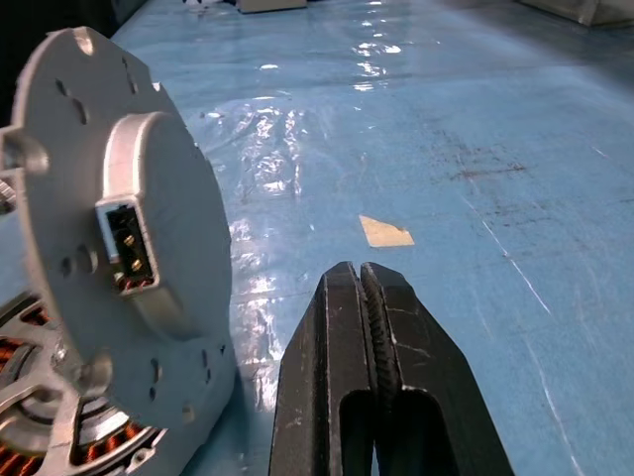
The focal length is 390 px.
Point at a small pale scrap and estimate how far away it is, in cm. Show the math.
Location: (385, 231)
Endpoints: (363, 229), (412, 245)
Apparent span = sqrt((412 - 363)**2 + (245 - 229)**2) = 52 px
Physical span ~ 2.9 cm
Distance from the camera = focal length * physical span / apparent span = 390 * 2.9 / 52 = 21.8 cm
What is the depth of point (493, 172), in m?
0.261
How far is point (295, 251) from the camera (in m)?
0.212
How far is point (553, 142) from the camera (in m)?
0.288
